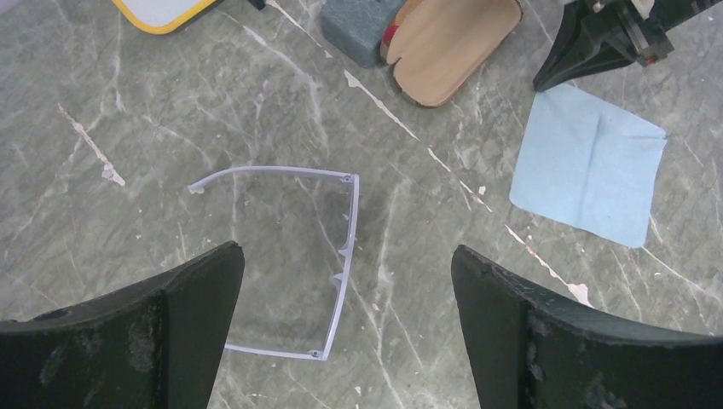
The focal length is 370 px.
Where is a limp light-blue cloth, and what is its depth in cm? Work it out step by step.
Pixel: (591, 151)
Edges: (523, 139), (653, 185)
Apparent size = sqrt((653 - 523)^2 + (185 - 139)^2) = 138 px
True size ≈ 13.2 cm
Distance from the camera = focal length * true size / apparent size = 370 * 13.2 / 138 = 35.4 cm
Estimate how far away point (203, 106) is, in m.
0.348
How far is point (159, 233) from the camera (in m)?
0.320
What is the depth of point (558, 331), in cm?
7.0
